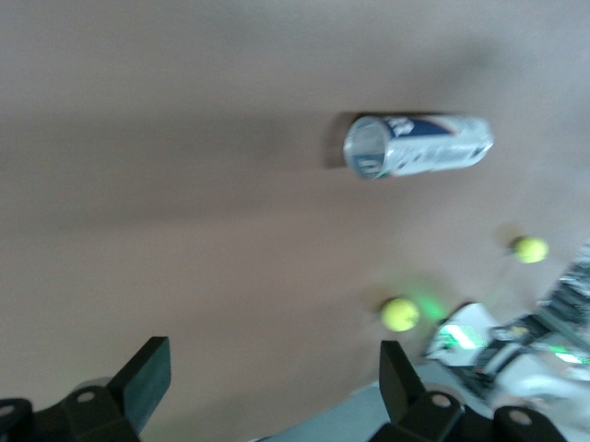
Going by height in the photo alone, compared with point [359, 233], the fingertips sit lower.
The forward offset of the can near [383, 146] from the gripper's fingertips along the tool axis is 26.6 cm.
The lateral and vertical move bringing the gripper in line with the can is 11.0 cm to the right and 13.1 cm up.
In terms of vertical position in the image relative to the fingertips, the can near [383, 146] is further up.
